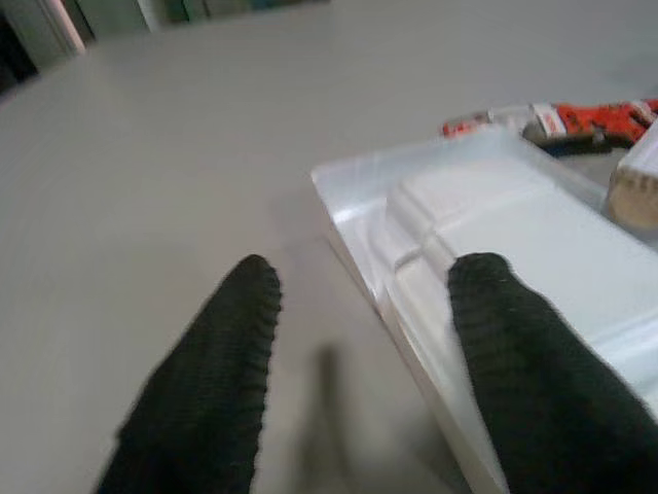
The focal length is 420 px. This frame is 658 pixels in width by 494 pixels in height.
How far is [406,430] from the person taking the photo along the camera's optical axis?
0.138 meters

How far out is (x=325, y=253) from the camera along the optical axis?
0.680 ft

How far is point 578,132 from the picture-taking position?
0.761 ft

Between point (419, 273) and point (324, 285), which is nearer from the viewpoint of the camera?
point (419, 273)

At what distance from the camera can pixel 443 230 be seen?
0.153m

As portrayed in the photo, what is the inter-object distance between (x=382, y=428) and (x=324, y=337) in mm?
45

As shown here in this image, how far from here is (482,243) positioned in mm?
146

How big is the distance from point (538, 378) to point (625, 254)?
0.313 ft

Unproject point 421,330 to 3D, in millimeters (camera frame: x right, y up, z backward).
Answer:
(28, -26, -132)

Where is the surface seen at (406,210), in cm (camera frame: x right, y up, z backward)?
(3.0, 1.5, -16.9)

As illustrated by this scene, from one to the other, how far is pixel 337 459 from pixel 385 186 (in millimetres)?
118

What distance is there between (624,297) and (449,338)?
52 mm

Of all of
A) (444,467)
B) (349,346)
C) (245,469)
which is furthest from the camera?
(349,346)

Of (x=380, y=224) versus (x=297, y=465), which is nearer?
(x=297, y=465)

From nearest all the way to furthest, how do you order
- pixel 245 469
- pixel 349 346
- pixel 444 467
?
pixel 245 469 < pixel 444 467 < pixel 349 346

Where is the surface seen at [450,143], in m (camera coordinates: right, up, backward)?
(0.058, 0.051, -0.201)

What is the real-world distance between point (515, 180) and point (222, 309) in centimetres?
13.9

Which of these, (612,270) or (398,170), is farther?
(398,170)

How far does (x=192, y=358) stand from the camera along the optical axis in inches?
2.60

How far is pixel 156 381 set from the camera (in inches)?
2.55

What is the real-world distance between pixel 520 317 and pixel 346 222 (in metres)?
0.122

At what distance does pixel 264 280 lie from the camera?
0.090m

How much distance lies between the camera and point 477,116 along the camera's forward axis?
0.891 feet
